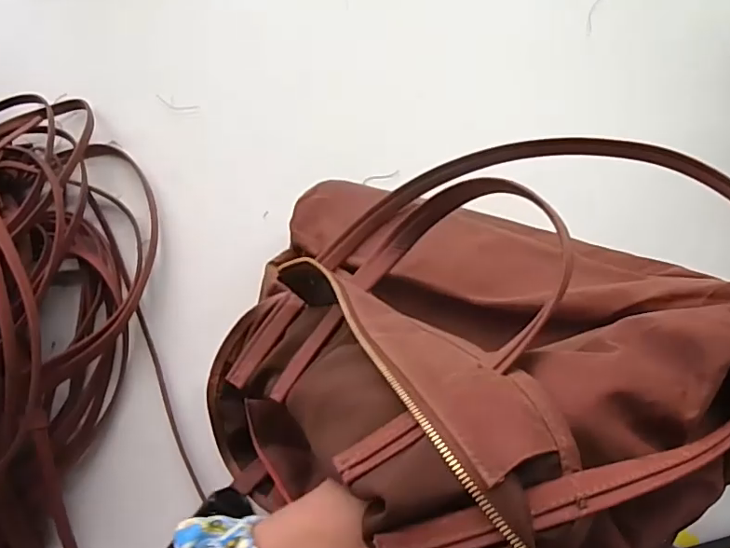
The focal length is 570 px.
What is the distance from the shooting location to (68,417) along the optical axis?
0.489m

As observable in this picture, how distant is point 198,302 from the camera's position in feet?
1.746

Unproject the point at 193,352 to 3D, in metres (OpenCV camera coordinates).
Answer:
(-0.162, 0.073, 0.518)

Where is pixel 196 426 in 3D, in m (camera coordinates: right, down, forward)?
(-0.154, 0.137, 0.491)

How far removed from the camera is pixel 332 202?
0.470m

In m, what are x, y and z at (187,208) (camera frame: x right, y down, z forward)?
(-0.183, -0.067, 0.565)

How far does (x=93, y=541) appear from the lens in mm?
469

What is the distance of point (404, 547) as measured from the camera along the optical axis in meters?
0.189

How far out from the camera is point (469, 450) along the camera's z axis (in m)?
0.193

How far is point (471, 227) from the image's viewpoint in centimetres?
41.0

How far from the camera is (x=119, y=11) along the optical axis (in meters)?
0.678

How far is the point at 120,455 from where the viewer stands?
49.6 centimetres
